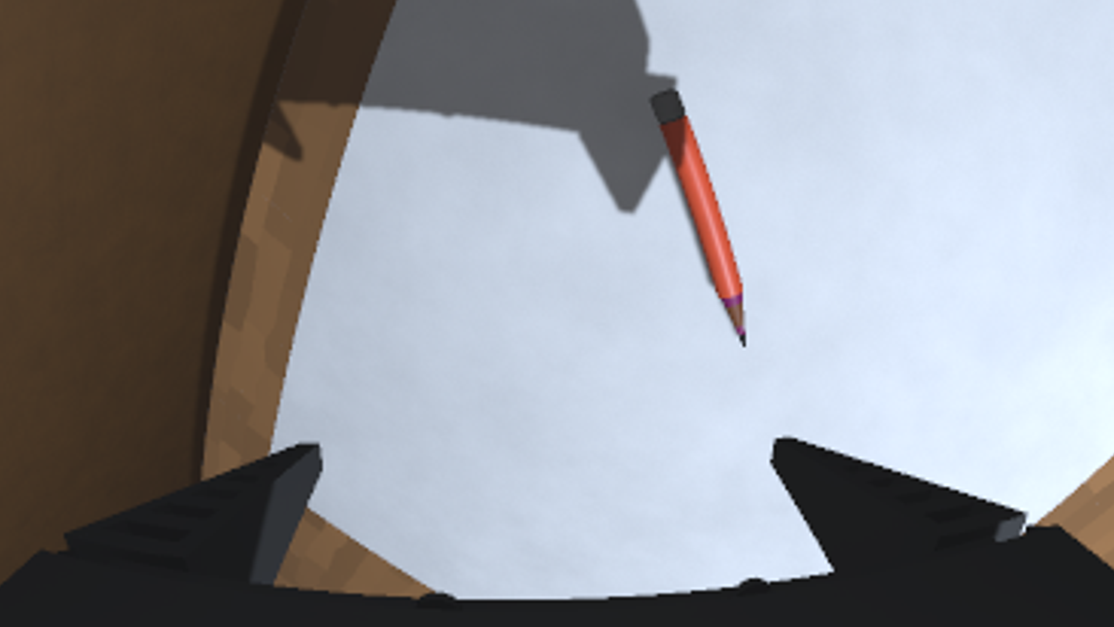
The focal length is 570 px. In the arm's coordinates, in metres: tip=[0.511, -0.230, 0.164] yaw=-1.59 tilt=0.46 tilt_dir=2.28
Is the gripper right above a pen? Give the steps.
Pen: pixel (701, 202)
Where the gripper would land: (633, 264)
Offset right in the picture ≈ 0.021 m
Offset up in the picture ≈ 0.029 m
Picture right, in the arm's axes = (cos(yaw), sin(yaw)) = (cos(-1.59), sin(-1.59)) = (-0.019, -1.000)
Picture up, in the arm's axes = (-sin(yaw), cos(yaw)) = (1.000, -0.019)
Move = offset right × picture right + offset up × picture up = 0.021 × (-0.019, -1.000) + 0.029 × (1.000, -0.019) = (0.029, -0.022) m
New position = tip + move = (0.511, -0.230) + (0.029, -0.022) = (0.540, -0.252) m
Distance to move = √(0.029² + (-0.022)²) = 0.036 m
Lined up (within 0.02 m)? 0.036 ≥ 0.02, so no
